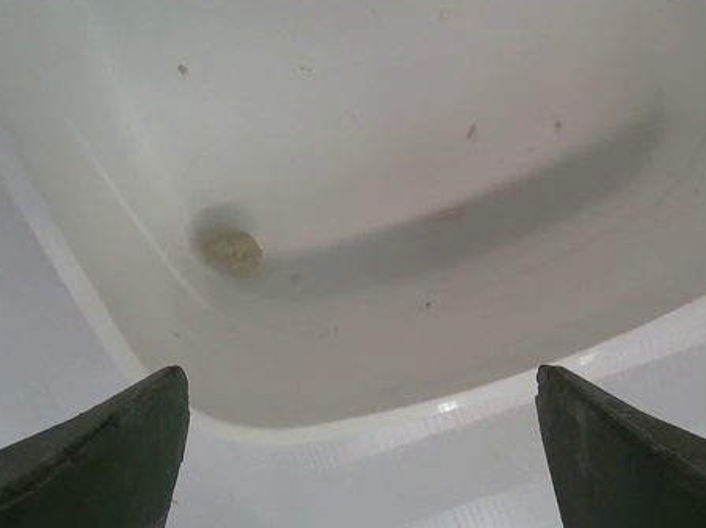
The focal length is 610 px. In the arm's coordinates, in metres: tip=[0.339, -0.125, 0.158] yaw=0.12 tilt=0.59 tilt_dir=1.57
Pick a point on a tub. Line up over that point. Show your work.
Tub: at (491, 118)
Going straight down, the gripper lands at: (342, 259)
Offset right in the picture ≈ 0.067 m
Offset up in the picture ≈ 0.062 m
Picture right, in the arm's axes = (cos(yaw), sin(yaw)) = (cos(0.12), sin(0.12)) = (0.993, 0.120)
Picture up, in the arm's axes = (-sin(yaw), cos(yaw)) = (-0.120, 0.993)
Move = offset right · picture right + offset up · picture up = 0.067 · (0.993, 0.120) + 0.062 · (-0.120, 0.993) = (0.059, 0.070) m
New position = tip + move = (0.339, -0.125) + (0.059, 0.070) = (0.398, -0.055) m
Distance to move = √(0.059² + 0.070²) = 0.092 m
Lined up before the move (within 0.02 m)? 0.092 ≥ 0.02, so no
